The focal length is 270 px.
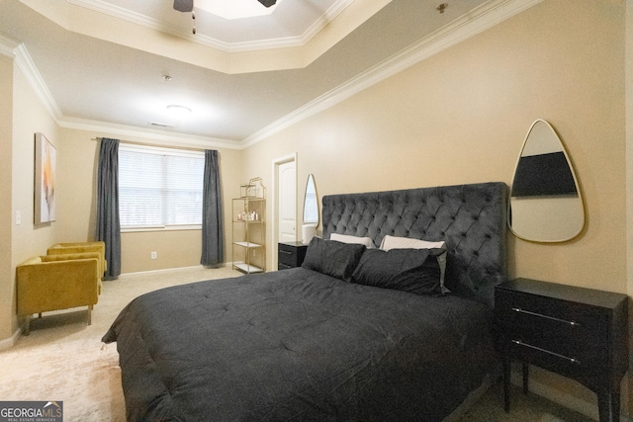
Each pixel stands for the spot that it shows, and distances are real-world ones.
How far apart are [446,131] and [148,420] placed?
8.32 feet

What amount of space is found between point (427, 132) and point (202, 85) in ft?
8.47

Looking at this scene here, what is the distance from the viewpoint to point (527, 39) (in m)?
1.83

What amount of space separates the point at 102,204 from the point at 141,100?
6.70ft

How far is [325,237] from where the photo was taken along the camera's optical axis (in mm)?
3428

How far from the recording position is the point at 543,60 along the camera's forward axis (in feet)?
5.81

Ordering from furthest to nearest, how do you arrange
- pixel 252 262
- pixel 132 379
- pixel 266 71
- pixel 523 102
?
pixel 252 262
pixel 266 71
pixel 523 102
pixel 132 379

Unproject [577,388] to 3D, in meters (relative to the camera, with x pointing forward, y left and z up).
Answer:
(1.64, -1.55, -1.06)

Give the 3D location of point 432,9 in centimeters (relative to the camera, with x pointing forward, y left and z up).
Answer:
(203, -86, 149)

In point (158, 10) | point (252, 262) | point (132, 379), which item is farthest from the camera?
point (252, 262)

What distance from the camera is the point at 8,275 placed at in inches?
95.7

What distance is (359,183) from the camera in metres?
3.12

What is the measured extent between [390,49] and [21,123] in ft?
11.8

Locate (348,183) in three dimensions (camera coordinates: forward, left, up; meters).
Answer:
(3.27, -0.38, 0.33)

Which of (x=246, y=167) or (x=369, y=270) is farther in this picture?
(x=246, y=167)

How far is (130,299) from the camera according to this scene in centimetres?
374

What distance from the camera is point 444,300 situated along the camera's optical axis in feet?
5.79

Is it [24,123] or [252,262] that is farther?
[252,262]

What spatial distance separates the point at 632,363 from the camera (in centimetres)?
147

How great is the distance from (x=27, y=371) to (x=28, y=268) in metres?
1.02

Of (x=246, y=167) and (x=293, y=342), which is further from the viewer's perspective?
(x=246, y=167)

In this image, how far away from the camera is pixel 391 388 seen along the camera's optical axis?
1.12 meters

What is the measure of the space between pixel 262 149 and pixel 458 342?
4.50 m
